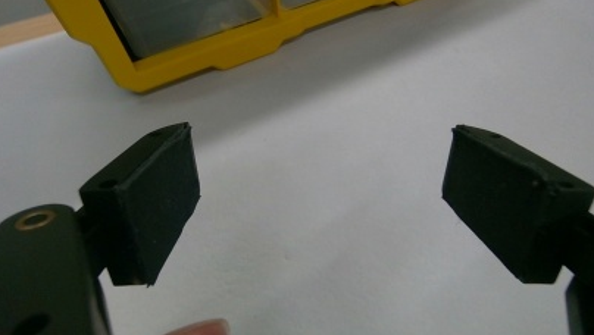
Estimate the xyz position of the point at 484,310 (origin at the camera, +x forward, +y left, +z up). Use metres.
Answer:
(0.148, -0.089, -0.068)

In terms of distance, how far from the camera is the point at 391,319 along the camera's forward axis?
0.485 ft

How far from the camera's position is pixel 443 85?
244 millimetres

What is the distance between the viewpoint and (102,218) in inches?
2.75

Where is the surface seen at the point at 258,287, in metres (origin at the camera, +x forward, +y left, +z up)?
(0.160, 0.019, -0.060)

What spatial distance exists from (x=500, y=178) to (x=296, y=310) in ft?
0.36

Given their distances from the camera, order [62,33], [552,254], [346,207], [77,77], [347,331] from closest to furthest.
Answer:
[552,254] < [347,331] < [346,207] < [77,77] < [62,33]

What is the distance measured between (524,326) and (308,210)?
11.7cm

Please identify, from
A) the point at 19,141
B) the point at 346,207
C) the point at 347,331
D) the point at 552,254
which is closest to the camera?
the point at 552,254

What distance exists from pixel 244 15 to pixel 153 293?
8.18 inches

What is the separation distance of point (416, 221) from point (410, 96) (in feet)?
0.34

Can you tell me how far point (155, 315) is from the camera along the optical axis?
0.505 ft

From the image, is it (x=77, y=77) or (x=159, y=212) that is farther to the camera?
(x=77, y=77)

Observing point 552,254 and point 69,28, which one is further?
point 69,28

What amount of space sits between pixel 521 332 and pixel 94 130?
0.28m

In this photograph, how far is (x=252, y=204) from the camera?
18.8 centimetres

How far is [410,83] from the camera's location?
0.25m

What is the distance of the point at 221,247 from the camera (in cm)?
17.3

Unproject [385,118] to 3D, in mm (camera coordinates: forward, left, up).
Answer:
(225, -63, 35)

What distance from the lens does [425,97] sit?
23.6 centimetres

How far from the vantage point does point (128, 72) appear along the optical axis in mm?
226

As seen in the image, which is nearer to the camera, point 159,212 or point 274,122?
point 159,212

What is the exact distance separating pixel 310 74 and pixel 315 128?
6.0 cm
